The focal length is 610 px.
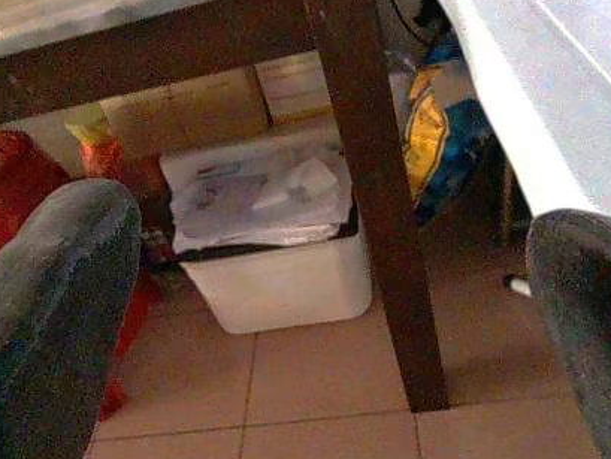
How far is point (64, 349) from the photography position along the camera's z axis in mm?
72

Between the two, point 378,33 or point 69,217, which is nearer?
point 69,217

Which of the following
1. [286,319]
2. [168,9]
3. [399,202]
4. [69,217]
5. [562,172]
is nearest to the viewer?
[69,217]

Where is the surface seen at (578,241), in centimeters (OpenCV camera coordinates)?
(4.1, 0.2, 9.2)

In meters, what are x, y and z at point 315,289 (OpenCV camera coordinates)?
(0.017, 0.099, 1.042)

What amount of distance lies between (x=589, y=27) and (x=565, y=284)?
203mm

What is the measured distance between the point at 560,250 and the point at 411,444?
2.873ft

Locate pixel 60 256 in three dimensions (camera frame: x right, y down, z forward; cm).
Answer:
(-3.0, 0.3, 7.4)

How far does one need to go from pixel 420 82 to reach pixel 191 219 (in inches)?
17.23

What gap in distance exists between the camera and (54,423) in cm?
7.1

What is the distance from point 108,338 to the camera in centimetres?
8.7

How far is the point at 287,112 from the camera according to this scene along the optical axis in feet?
3.688

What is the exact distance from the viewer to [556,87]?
0.223 m

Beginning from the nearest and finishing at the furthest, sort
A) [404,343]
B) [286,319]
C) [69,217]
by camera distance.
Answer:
[69,217] < [404,343] < [286,319]

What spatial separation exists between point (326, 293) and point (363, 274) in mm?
72

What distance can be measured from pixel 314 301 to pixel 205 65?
23.03 inches

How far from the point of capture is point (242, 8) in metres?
0.516

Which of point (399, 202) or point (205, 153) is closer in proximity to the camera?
point (399, 202)

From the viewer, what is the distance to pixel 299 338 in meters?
1.096

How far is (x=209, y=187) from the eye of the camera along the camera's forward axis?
42.36 inches

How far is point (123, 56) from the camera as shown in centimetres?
55.0

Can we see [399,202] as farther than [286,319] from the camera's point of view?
No

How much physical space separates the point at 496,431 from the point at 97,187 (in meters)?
0.900
